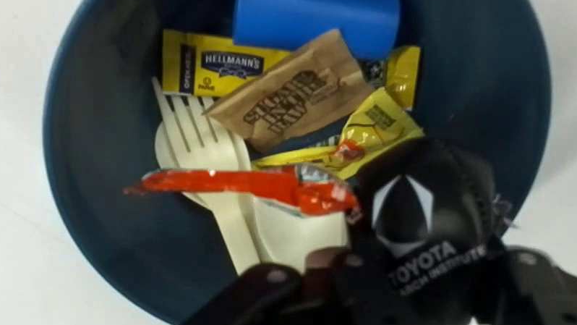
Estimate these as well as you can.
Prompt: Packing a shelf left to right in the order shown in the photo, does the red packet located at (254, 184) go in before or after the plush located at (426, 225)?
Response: Before.

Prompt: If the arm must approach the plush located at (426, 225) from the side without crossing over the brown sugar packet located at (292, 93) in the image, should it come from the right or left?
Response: Right.

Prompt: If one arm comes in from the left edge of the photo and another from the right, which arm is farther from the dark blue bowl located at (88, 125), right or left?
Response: Right.

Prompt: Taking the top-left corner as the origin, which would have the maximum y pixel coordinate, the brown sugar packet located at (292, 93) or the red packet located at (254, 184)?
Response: The red packet.

